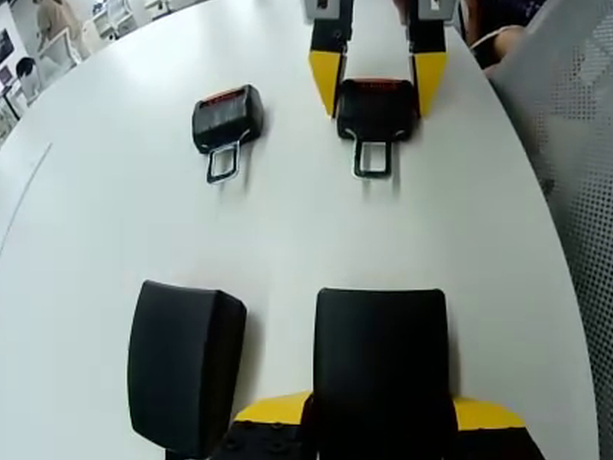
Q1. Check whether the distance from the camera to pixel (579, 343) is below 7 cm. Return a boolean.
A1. false

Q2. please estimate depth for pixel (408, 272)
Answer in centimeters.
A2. 14.4 cm

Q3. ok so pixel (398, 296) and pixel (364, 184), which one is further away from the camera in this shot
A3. pixel (364, 184)

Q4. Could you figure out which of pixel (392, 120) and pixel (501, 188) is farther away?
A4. pixel (392, 120)

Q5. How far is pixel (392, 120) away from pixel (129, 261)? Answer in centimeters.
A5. 19.0 cm

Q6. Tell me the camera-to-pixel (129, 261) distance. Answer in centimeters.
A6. 18.1 cm

